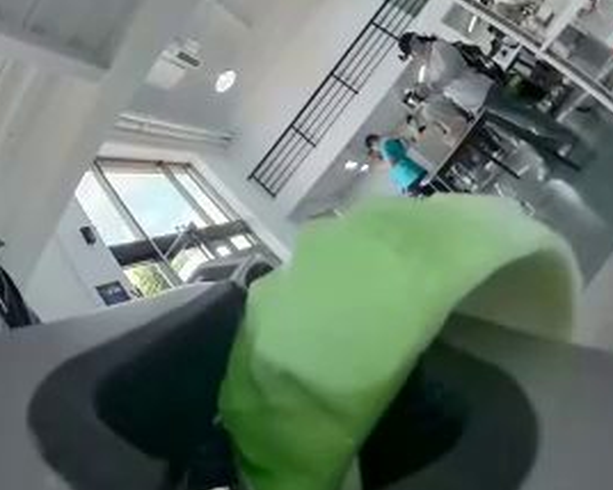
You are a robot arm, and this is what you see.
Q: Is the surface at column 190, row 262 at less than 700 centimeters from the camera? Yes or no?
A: Yes.
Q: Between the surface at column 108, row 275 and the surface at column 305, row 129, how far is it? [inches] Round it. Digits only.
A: 202
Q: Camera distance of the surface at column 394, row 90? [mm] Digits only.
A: 6341
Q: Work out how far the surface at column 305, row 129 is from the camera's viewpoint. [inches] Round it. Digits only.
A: 275
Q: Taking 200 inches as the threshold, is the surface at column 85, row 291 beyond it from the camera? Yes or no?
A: No.
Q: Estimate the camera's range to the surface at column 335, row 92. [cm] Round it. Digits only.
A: 659
